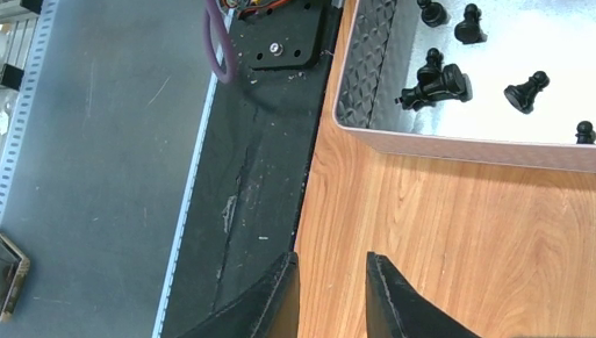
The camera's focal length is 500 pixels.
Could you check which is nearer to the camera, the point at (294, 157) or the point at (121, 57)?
the point at (294, 157)
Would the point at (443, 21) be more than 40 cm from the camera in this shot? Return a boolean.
false
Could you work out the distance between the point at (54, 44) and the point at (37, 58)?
3.7 cm
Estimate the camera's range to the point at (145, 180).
49.3 cm
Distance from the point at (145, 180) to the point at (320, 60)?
21.2 cm
